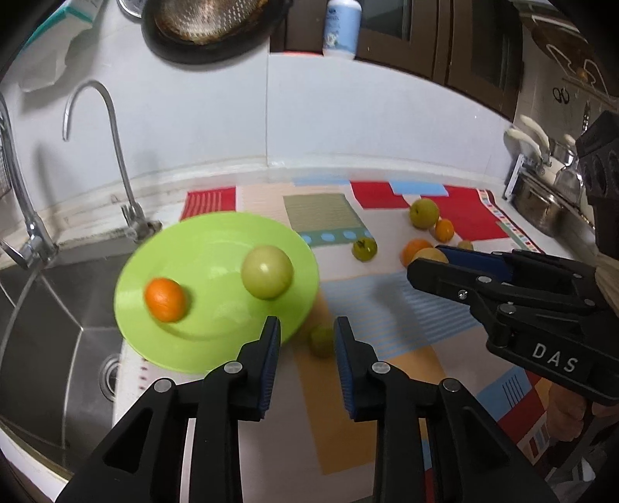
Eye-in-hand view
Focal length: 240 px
[request] how wide is the green tomato at x=267, y=271, more than 8 centimetres? (yes/no)
[reply] No
